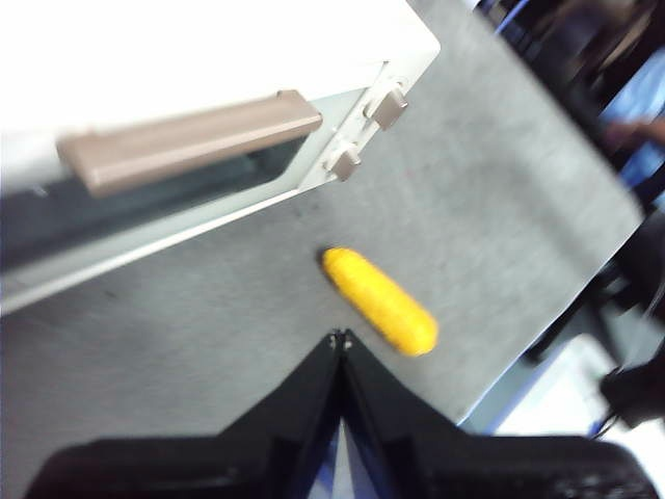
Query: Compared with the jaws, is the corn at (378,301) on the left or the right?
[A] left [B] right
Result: B
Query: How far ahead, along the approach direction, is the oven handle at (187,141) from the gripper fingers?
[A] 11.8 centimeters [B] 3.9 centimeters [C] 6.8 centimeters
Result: A
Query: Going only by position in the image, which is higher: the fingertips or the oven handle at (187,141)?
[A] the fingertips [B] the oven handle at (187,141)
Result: B
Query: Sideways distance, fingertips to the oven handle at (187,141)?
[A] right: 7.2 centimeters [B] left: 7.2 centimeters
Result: B
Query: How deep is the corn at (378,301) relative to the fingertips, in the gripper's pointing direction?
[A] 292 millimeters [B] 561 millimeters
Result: A
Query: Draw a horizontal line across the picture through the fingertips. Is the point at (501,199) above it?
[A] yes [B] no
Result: A
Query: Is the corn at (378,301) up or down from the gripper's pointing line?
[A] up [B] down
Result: B
